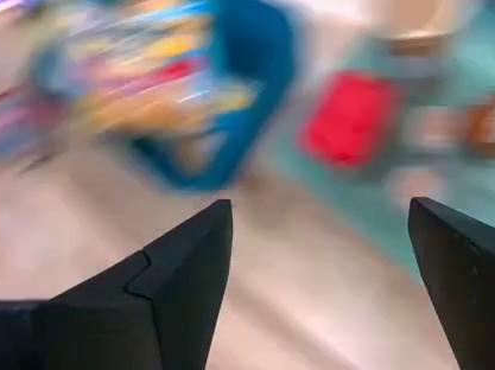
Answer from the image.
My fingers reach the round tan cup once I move 7 centimetres right, 6 centimetres up and 16 centimetres forward.
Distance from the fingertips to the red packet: 16 centimetres.
